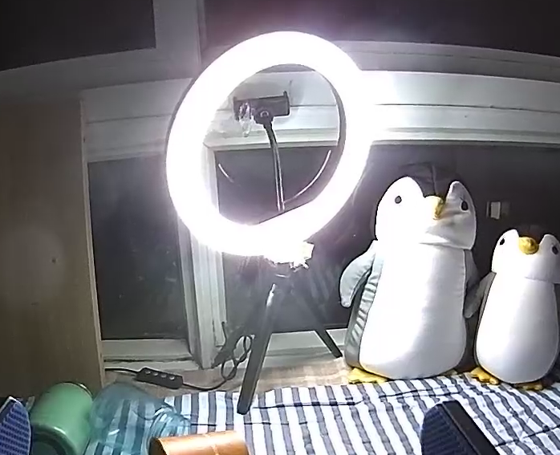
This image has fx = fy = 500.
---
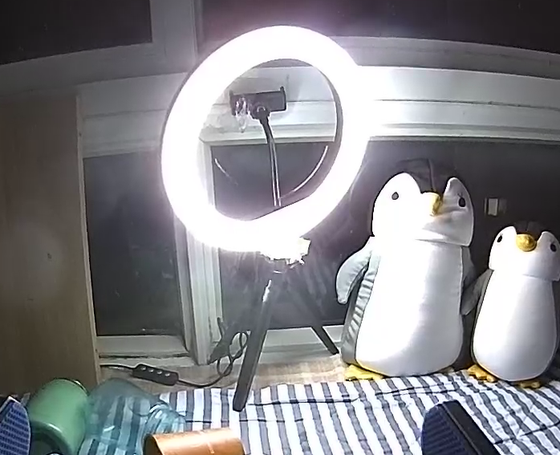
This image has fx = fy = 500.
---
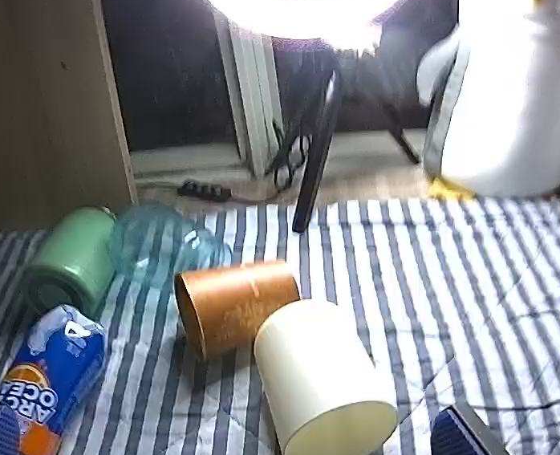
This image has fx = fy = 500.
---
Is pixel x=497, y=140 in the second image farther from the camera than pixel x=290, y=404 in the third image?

Yep.

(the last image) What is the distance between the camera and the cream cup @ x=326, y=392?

Approximately 279 millimeters.

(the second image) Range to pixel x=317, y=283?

Approximately 781 millimeters.

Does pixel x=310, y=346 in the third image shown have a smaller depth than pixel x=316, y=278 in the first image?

Yep.

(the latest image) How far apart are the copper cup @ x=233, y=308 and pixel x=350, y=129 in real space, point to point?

Approximately 386 millimeters.

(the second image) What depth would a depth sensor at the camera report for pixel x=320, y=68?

Approximately 553 millimeters.

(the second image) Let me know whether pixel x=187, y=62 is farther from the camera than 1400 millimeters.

Nope.

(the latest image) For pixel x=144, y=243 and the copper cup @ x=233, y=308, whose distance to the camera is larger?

Pixel x=144, y=243.

